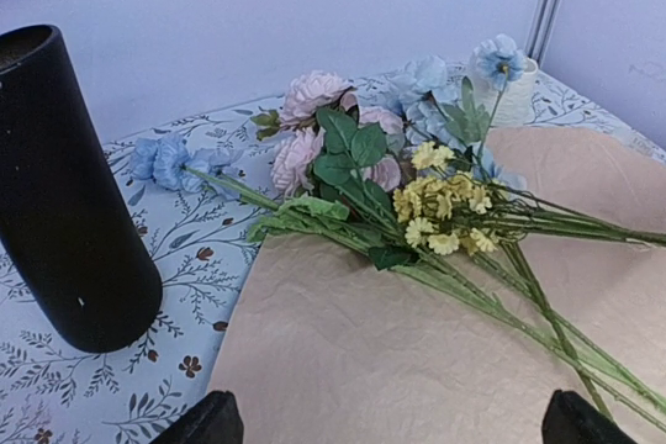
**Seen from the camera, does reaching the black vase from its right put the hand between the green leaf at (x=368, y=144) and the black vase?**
yes

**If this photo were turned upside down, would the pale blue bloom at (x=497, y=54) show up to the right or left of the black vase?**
left

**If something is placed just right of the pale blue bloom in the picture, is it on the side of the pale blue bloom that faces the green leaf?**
no

